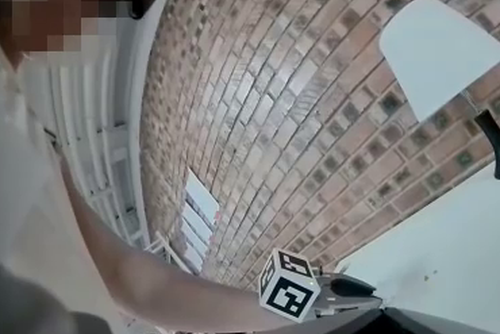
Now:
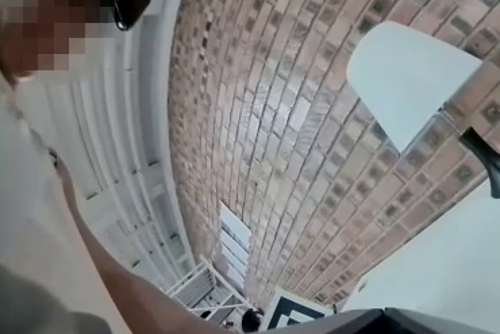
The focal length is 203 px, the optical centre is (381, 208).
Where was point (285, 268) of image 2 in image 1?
[253, 249]
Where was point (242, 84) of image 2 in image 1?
[243, 39]
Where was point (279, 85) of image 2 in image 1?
[285, 44]
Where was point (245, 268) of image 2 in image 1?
[205, 248]
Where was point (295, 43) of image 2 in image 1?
[314, 4]
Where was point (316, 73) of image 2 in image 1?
[332, 37]
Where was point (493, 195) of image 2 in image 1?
[498, 177]
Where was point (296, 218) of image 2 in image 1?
[275, 192]
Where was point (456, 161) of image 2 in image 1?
[459, 146]
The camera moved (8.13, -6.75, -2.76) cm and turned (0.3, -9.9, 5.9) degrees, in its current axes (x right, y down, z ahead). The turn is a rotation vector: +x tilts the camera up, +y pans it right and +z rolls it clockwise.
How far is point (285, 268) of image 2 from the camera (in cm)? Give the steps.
In image 1: (253, 249)
Lens distortion: too large to triangulate
Depth: about 112.4 cm
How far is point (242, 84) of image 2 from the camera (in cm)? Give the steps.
In image 1: (243, 39)
Lens distortion: too large to triangulate
Depth: about 60.8 cm
